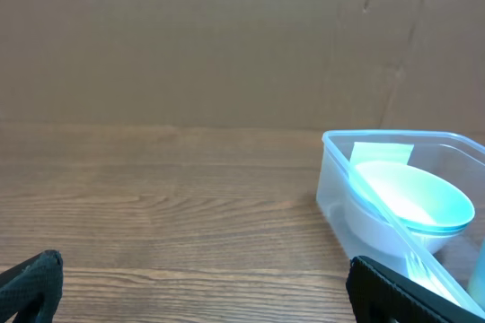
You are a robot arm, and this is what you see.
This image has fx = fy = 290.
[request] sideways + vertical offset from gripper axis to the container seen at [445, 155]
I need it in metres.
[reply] The alignment correction needed for the container seen at [445, 155] in the end effector's frame is 0.31 m to the right and 0.09 m down.
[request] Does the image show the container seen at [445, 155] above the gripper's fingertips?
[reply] Yes.
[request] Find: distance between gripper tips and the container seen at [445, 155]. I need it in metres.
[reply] The container seen at [445, 155] is located 0.42 m from the end effector's fingertips.
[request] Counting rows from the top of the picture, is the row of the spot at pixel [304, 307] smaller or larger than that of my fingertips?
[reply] The row number is larger for the spot at pixel [304, 307].
